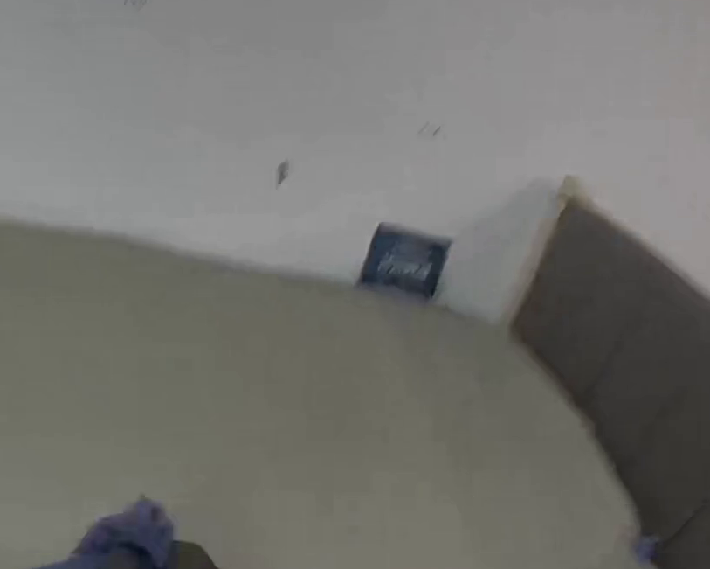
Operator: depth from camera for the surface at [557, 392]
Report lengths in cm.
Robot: Close to 86.4 cm.
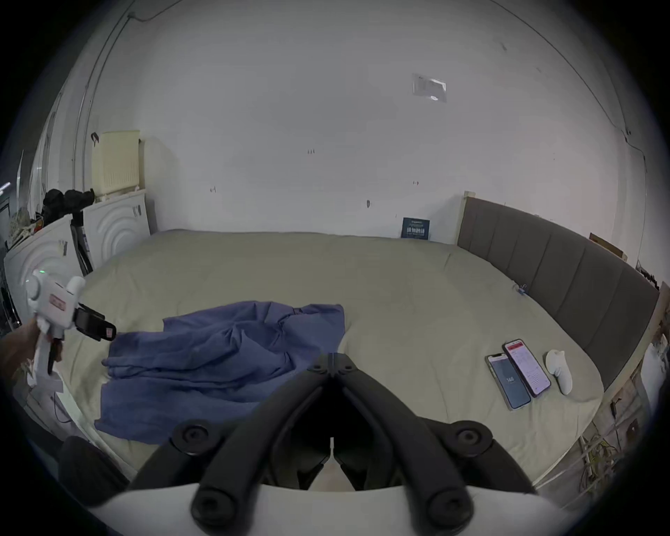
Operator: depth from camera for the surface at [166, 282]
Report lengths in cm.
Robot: Close to 50.4 cm.
